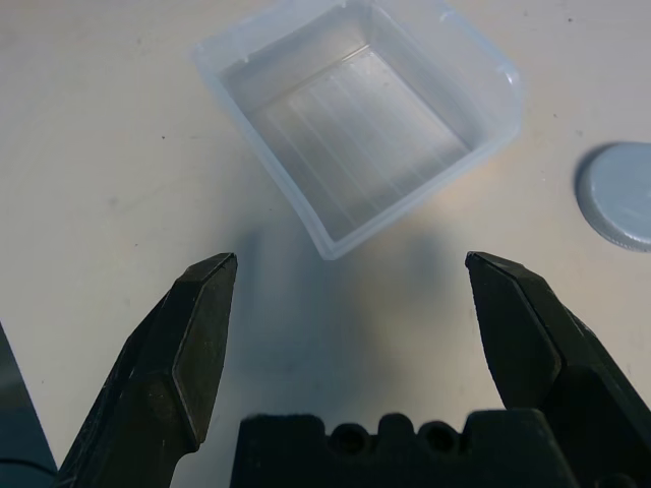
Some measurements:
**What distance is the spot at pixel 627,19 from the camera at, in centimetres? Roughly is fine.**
20 centimetres

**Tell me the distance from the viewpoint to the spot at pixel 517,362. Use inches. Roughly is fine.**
4 inches

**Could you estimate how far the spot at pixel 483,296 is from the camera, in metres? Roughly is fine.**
0.11 metres

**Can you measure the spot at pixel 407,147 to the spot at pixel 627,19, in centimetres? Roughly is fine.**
13 centimetres

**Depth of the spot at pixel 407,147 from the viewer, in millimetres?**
190 millimetres

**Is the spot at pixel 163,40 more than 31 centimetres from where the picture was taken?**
No

